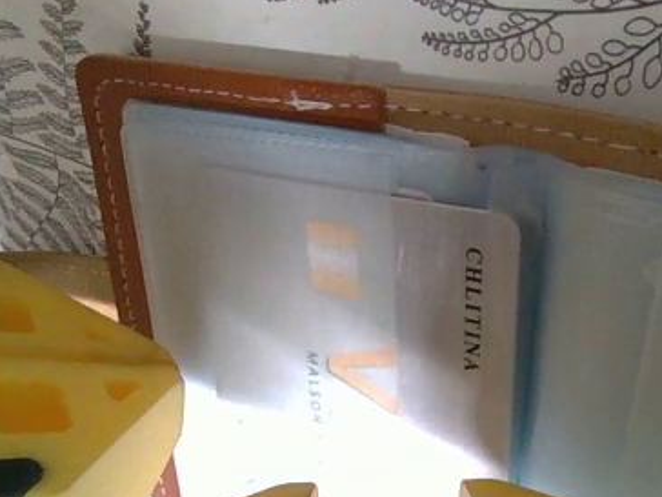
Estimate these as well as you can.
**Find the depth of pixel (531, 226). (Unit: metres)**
around 0.088 metres

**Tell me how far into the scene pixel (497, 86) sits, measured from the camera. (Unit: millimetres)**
around 88 millimetres

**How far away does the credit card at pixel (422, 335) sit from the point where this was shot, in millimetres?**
around 100 millimetres

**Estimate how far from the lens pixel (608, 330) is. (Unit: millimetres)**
around 87 millimetres

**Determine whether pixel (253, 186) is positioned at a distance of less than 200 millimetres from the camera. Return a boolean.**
true

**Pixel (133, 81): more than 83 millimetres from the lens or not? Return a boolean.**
true

